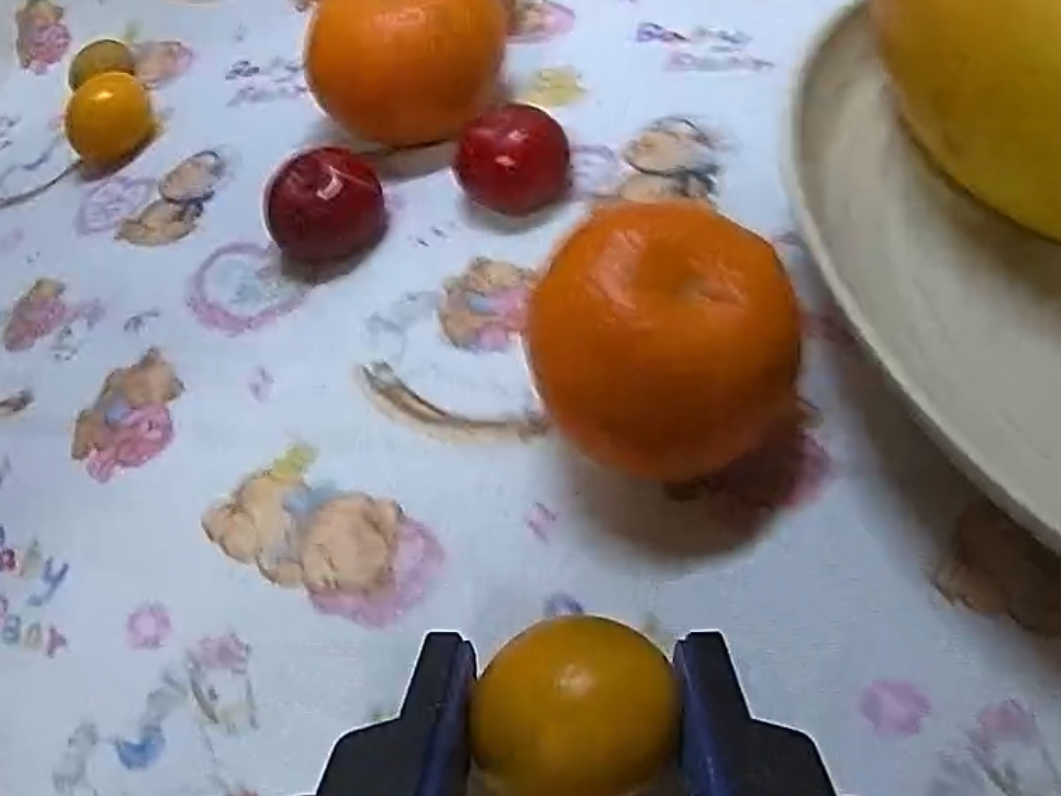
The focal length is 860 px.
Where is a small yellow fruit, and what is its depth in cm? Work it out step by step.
Pixel: (576, 714)
Opposite edges: (497, 793), (649, 641)
Span in the image = √((649 - 497)² + (793 - 641)²) = 215 px
True span ≈ 2.8 cm
Depth = focal length × true span / span in the image = 860 × 2.8 / 215 = 11.2 cm
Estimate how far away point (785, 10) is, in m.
0.217
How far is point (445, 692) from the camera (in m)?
0.103
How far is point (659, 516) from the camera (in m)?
0.144
